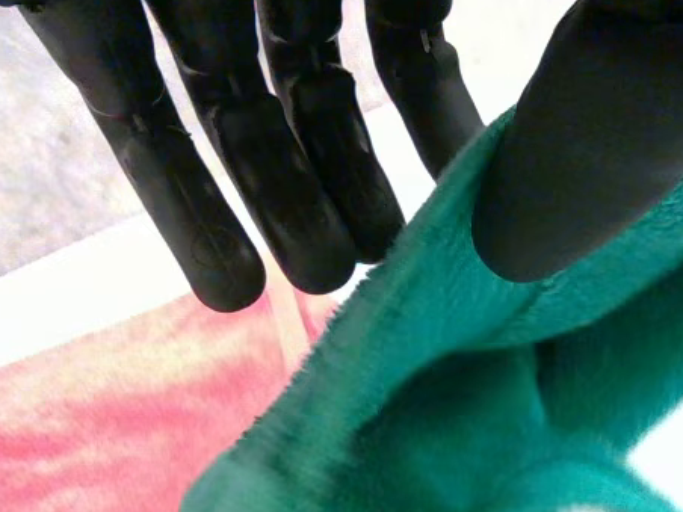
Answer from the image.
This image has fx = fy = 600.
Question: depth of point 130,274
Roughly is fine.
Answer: around 51 centimetres

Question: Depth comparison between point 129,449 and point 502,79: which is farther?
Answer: point 502,79

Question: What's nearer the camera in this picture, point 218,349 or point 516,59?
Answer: point 218,349

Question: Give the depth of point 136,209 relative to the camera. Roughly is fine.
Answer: around 66 centimetres

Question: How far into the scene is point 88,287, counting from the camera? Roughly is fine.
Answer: around 51 centimetres

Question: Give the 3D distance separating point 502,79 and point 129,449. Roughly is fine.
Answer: around 62 centimetres

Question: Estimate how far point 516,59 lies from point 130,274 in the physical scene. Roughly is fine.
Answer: around 58 centimetres

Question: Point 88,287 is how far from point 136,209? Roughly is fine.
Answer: around 16 centimetres

